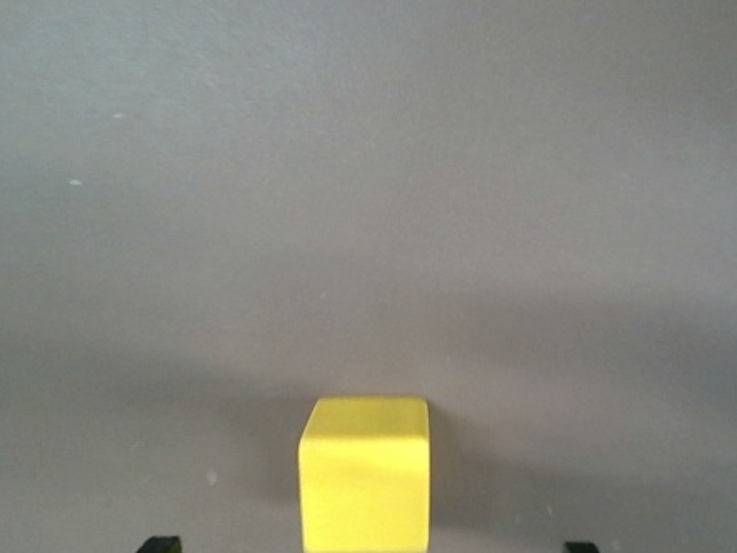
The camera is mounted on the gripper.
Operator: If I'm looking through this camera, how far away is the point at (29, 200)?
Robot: Around 28.7 cm.
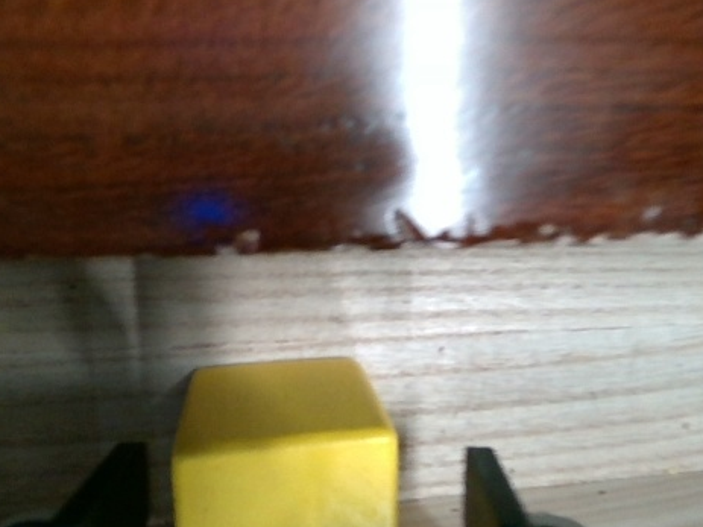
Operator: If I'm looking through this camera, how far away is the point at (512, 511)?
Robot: Around 11.9 cm.
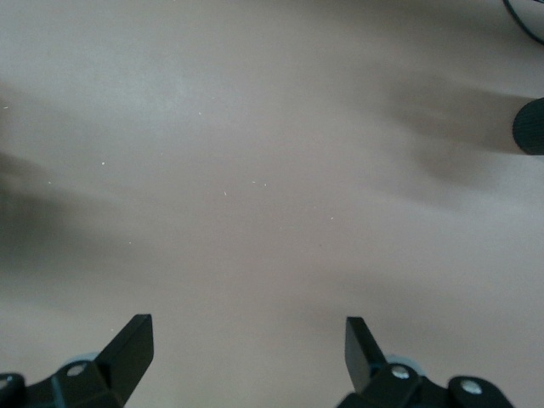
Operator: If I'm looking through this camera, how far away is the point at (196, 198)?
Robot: Around 57.7 cm.
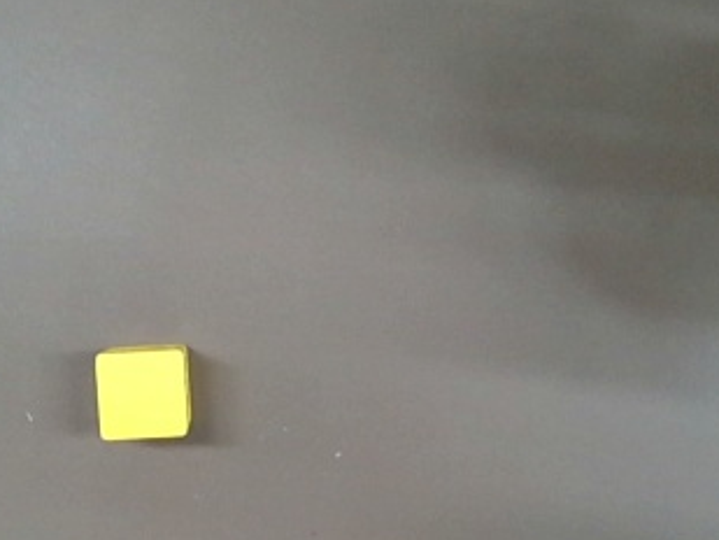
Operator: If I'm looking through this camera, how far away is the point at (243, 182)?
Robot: Around 54.6 cm.
